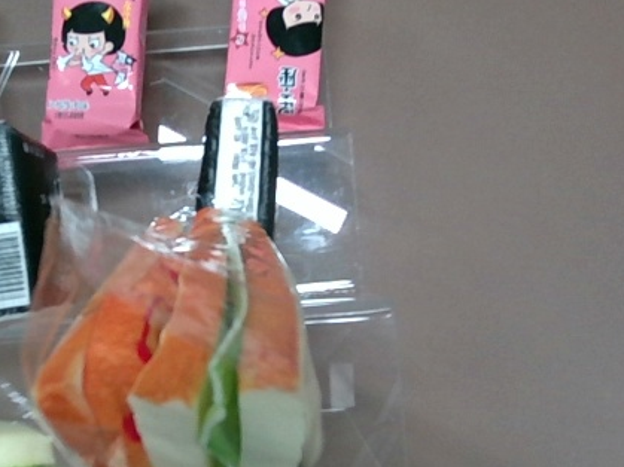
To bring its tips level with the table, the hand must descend twenty centimetres.
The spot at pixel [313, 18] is seven centimetres above the table.
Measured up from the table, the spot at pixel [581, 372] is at zero centimetres.
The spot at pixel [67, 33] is seven centimetres above the table.
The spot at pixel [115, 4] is seven centimetres above the table.
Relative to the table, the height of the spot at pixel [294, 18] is seven centimetres.
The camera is thirty-six centimetres above the table.
